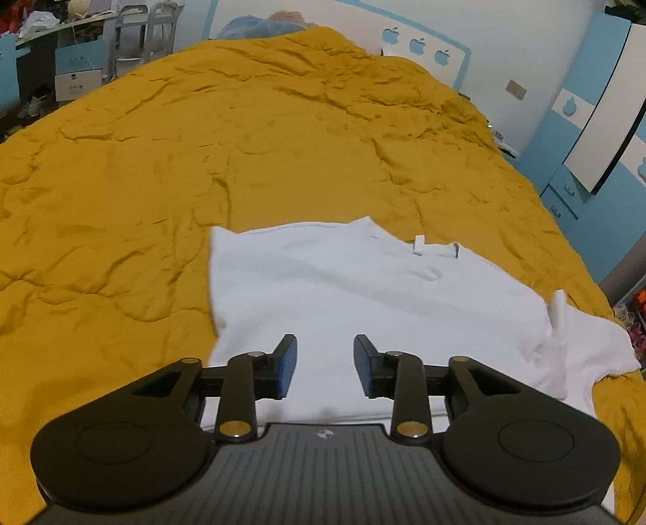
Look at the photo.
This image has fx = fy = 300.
**How far is the blue-and-white headboard located at (424,44) from me, looking through this camera (cm)? Number only.**
137.5

**Depth comparison between the small white T-shirt located at (363,291) and the mustard-yellow bedspread located at (161,161): which is farther?**
mustard-yellow bedspread

**The point at (577,263) vs the point at (513,350): how much deeper into the scene is the first (cm)? Number only.**
28.8

**What's the depth to the point at (275,459) (cm)? Number only.**
5.3

**is the point at (439,157) behind the point at (544,344) depth-wise**
Yes

**Between the point at (320,398) and the point at (374,49), how much farther out is the latter (cm)? Number only.**
118.6

